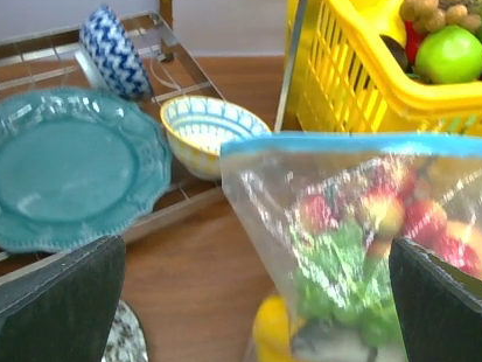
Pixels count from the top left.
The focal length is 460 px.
If the robot turned its wrist camera as little as possible so that the yellow basket at <353, 88> ended up dead centre, would it turn left or right?
[A] right [B] left
[A]
If the robot turns its camera a little to the right, does the yellow basket at <353, 88> move toward the middle of the view?
[A] no [B] yes
[B]
